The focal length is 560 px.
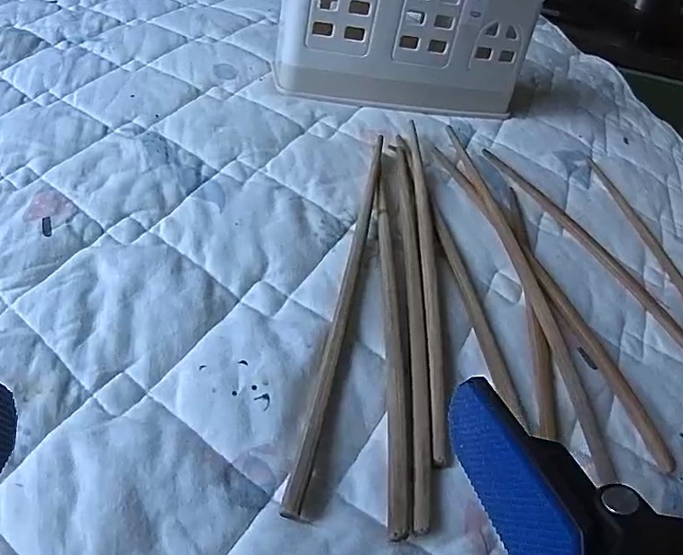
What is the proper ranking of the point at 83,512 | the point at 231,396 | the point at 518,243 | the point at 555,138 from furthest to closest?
the point at 555,138 → the point at 518,243 → the point at 231,396 → the point at 83,512

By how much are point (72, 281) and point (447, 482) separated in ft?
0.585

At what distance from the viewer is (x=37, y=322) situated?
0.207 m

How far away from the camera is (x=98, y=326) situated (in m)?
0.213

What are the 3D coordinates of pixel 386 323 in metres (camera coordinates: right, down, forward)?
(0.020, 0.020, 0.243)

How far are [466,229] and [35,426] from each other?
238 mm

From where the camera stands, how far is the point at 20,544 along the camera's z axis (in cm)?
14.4

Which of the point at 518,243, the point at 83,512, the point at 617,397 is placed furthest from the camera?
the point at 518,243

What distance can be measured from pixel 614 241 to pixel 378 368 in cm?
20.8

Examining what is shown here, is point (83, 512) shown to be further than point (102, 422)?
No

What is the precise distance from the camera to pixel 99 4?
0.469 metres

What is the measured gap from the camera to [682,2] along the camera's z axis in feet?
2.821

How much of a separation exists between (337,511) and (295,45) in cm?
30.1

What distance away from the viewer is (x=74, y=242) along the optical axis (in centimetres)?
24.2

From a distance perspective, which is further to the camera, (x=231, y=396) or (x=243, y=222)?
(x=243, y=222)

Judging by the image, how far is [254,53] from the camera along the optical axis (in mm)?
428

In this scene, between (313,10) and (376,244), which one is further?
(313,10)

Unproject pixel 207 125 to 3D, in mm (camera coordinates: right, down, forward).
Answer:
(-82, -95, 332)

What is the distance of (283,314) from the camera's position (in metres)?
0.239

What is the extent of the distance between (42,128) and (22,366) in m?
0.182

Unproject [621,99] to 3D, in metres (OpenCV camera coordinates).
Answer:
(0.319, -0.185, 0.541)

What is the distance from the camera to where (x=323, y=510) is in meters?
0.182

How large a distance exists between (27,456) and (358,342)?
140 millimetres
